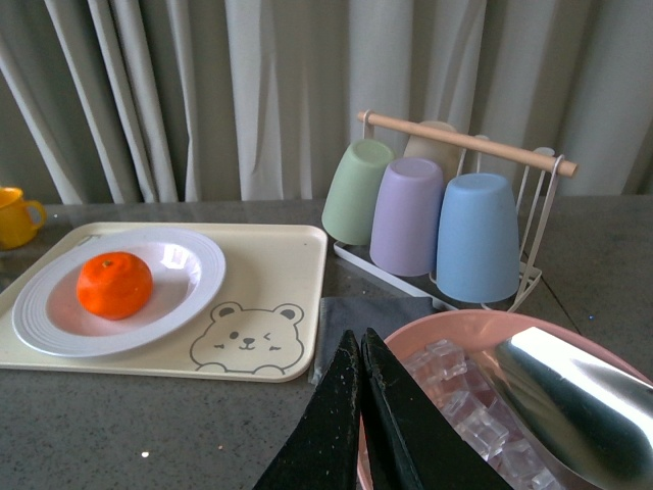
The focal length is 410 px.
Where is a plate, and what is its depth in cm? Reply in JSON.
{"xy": [185, 260], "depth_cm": 51.2}
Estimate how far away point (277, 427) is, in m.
0.34
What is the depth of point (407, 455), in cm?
6.2
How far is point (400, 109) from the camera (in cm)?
58.0
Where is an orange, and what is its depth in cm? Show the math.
Location: (114, 283)
Endpoints: (114, 252), (114, 319)
Size in the image = 319 - 252 = 67 px
Physical size: about 7.2 cm
Depth = focal length * physical size / size in the image = 410 * 7.2 / 67 = 44.1 cm
